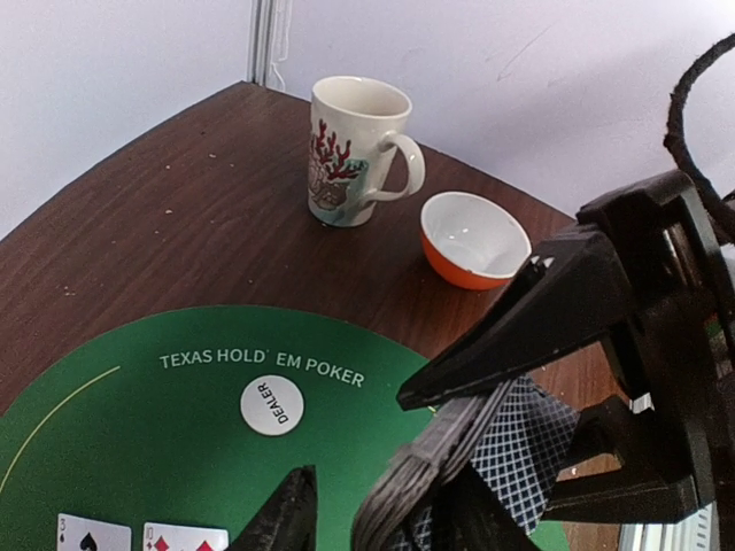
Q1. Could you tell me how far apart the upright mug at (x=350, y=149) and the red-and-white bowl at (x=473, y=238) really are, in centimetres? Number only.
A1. 16.4

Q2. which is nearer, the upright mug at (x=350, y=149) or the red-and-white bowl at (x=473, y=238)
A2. upright mug

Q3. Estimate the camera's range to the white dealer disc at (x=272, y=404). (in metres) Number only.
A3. 0.269

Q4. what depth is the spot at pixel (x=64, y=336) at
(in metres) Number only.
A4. 0.257

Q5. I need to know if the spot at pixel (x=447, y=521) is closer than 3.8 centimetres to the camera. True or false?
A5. false

